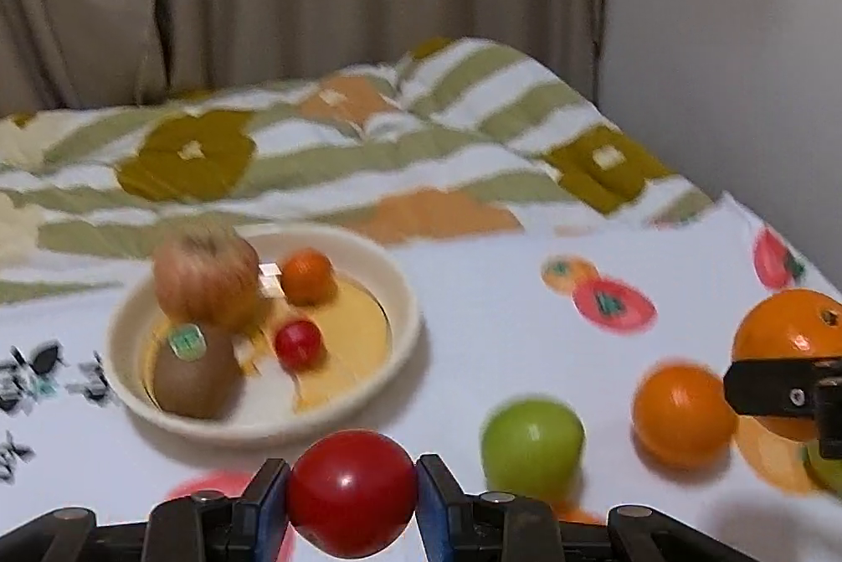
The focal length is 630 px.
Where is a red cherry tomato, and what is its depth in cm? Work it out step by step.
Location: (353, 485)
Opposite edges: (312, 542), (393, 441)
Span in the image = sqrt((393 - 312)^2 + (542 - 441)^2) = 129 px
Physical span: about 2.9 cm
Distance from the camera = focal length * physical span / span in the image = 630 * 2.9 / 129 = 14.2 cm
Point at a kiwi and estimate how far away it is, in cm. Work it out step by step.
Location: (195, 376)
Opposite edges: (154, 364), (241, 377)
Span in the image = sqrt((241 - 154)^2 + (377 - 364)^2) = 88 px
Physical span: about 5.0 cm
Distance from the camera = focal length * physical span / span in the image = 630 * 5.0 / 88 = 35.8 cm
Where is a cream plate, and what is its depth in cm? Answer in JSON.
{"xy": [348, 255], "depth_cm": 43.0}
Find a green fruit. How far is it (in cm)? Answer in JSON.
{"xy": [530, 440], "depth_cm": 27.3}
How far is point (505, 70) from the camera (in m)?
1.074
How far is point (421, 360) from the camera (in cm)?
38.2
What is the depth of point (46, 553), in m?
0.085
